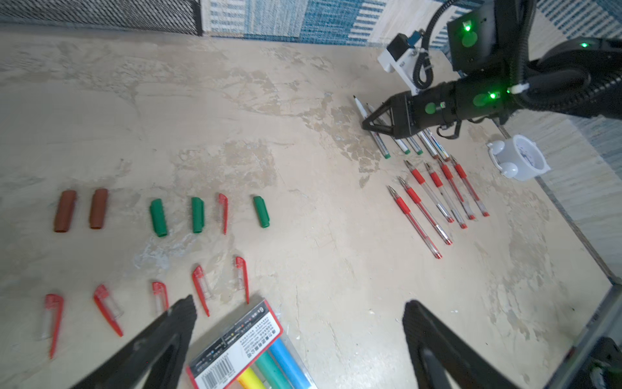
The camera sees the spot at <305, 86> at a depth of 44 cm.
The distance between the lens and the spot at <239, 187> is 31 cm.
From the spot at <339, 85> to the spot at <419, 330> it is 47 cm.
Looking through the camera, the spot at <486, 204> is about 47 cm away.
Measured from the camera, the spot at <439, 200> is 43 cm away.
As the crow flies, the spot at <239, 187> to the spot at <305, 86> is 25 cm.
